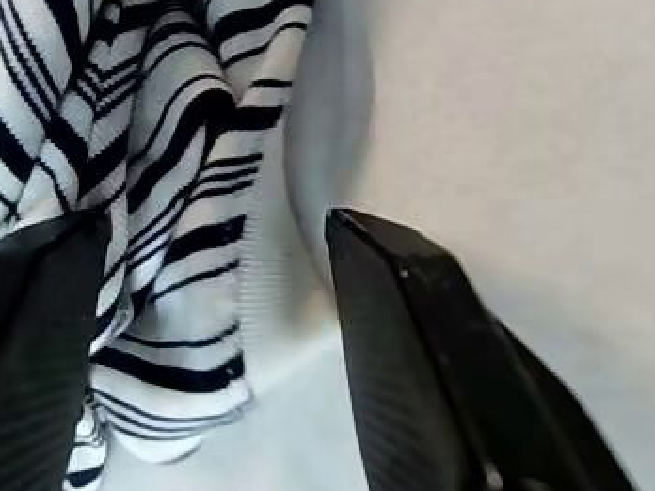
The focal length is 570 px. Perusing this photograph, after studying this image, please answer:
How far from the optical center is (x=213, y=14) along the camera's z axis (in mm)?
107

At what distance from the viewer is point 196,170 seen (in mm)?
100

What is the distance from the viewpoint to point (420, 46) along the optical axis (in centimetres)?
11.3

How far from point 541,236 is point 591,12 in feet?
0.128

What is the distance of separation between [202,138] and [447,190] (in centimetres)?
4.6

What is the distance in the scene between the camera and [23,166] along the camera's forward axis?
8.7 cm

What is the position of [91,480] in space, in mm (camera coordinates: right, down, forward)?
(-57, 56, 134)

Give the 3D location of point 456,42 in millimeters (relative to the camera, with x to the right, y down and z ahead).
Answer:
(24, -39, 110)

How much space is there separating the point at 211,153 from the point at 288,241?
2.3 centimetres

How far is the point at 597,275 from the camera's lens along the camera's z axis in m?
0.097

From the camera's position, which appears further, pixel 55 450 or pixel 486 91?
pixel 486 91

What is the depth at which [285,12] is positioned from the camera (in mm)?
109

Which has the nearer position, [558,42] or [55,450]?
[55,450]

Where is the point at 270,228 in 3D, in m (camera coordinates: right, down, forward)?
(-0.011, -0.003, 0.107)

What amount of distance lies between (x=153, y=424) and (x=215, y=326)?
0.89 inches

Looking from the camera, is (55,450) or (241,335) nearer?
(55,450)

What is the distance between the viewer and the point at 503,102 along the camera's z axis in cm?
10.6

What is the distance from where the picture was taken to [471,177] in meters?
0.107

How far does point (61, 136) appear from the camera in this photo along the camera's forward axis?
0.090 meters

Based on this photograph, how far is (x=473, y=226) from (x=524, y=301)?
1.5 cm

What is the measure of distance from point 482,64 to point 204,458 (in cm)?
9.8
